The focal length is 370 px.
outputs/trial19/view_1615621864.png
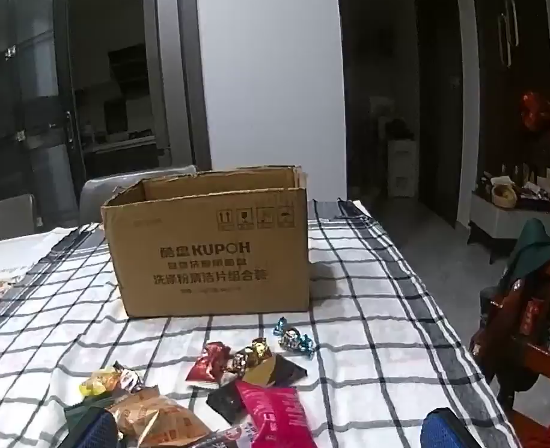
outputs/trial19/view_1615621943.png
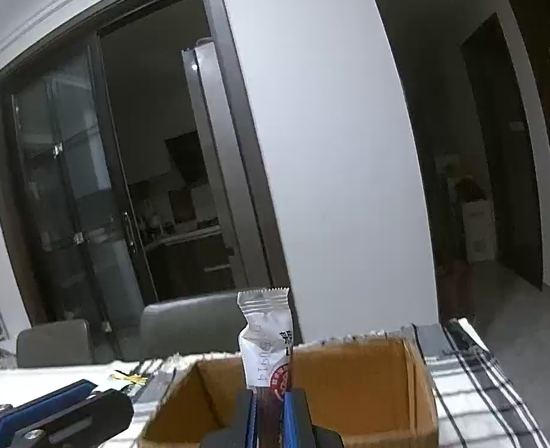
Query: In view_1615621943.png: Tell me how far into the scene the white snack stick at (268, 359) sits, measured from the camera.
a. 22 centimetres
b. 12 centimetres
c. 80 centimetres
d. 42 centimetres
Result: b.
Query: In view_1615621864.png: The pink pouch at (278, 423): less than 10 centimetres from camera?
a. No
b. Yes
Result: a.
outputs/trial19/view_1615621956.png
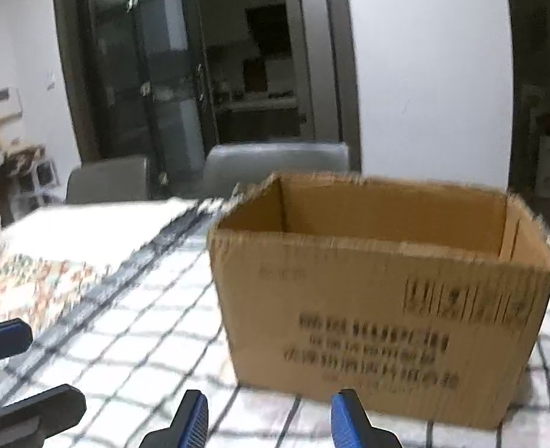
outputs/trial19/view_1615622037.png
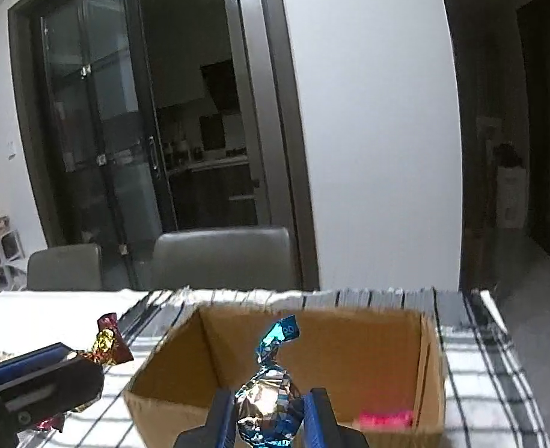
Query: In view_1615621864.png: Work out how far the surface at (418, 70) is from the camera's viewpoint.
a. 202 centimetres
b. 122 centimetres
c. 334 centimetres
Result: c.
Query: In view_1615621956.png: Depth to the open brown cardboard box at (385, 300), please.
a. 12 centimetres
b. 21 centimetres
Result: b.
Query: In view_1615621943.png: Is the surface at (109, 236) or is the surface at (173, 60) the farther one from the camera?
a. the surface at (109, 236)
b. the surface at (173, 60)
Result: b.
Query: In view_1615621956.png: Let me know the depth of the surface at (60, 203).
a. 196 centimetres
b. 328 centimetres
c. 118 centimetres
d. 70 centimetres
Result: a.
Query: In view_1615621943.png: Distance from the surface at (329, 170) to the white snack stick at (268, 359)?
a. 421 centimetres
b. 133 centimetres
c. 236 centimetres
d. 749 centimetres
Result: b.
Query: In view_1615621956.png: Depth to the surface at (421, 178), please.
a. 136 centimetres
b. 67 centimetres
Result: a.
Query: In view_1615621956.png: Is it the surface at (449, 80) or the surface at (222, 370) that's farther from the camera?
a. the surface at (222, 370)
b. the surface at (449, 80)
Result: b.
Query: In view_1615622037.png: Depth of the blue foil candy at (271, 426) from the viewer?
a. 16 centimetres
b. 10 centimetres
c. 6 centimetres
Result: b.
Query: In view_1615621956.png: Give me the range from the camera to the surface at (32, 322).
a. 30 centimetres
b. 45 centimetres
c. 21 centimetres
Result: b.
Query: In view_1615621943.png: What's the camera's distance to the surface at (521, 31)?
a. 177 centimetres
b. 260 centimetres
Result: a.
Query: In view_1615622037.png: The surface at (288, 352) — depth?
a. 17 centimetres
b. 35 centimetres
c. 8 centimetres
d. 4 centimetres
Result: b.
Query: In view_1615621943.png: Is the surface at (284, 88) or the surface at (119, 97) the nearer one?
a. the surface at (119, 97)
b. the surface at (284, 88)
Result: b.
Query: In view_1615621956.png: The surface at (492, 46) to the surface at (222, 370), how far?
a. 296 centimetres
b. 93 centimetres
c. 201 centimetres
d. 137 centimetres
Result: d.
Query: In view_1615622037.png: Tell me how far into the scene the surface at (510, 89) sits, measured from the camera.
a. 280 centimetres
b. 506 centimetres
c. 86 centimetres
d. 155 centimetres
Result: a.
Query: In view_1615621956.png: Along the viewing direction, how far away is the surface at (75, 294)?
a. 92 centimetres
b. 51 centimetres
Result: b.
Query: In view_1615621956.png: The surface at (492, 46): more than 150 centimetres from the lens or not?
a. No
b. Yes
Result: a.
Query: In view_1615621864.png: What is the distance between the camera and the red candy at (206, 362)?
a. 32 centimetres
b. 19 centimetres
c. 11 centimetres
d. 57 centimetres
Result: a.
